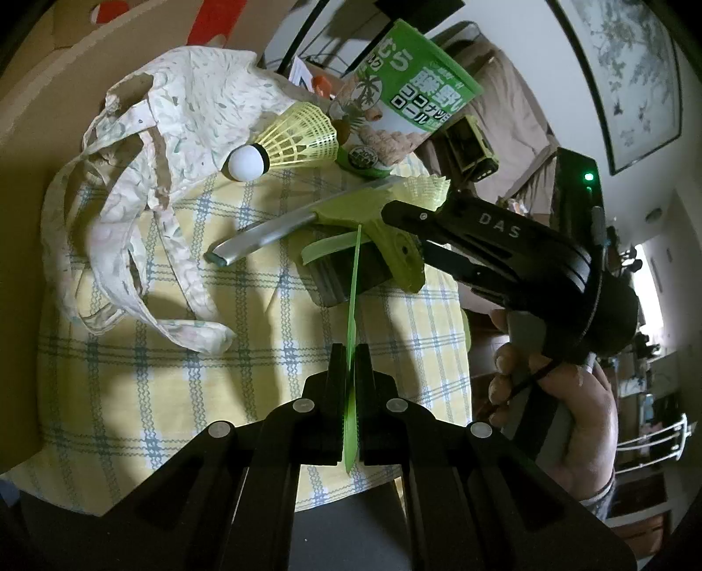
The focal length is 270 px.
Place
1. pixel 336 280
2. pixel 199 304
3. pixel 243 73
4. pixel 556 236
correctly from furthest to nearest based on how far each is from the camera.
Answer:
pixel 243 73, pixel 336 280, pixel 199 304, pixel 556 236

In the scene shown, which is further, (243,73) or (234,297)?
(243,73)

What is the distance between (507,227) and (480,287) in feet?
0.309

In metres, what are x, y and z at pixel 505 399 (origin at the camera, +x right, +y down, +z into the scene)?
(0.088, 0.065, 0.124)

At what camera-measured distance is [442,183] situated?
246 mm

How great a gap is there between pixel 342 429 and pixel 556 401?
4.73 inches

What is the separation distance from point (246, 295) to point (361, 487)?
14.8 centimetres

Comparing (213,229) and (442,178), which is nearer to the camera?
(213,229)

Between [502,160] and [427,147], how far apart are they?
1.584 feet

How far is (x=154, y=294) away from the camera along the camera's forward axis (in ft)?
0.394

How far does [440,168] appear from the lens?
539 mm

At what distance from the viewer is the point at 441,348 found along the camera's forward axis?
0.246m

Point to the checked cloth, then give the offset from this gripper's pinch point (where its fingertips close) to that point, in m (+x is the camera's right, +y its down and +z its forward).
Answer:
[131,395], offset (-0.109, 0.022, -0.036)

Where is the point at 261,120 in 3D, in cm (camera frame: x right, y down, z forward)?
(-7.7, -14.2, 19.8)

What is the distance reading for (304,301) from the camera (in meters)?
0.177

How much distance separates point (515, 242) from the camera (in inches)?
4.20

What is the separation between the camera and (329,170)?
0.236 m

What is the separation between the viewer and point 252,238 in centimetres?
15.8

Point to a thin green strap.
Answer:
(353, 281)
